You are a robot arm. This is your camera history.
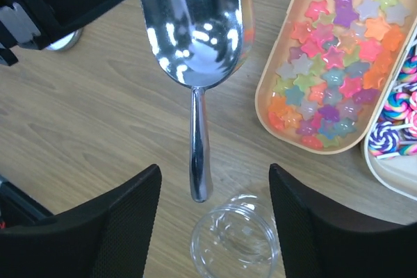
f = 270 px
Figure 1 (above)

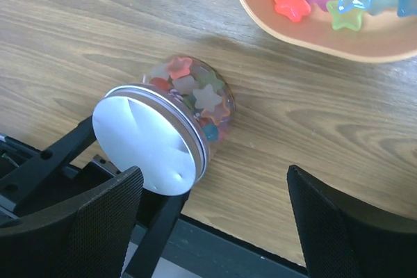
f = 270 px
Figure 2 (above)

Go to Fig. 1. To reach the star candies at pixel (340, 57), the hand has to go right.
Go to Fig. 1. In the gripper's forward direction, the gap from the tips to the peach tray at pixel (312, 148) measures 2.8 inches.
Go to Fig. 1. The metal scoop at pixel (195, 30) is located 2.9 inches from the end effector's fingertips.
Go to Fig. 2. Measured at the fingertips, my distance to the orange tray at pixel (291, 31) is 3.2 inches.
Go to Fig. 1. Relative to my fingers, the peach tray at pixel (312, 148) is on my right.
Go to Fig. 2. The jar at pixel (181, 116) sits 1.5 inches from the gripper's fingertips.
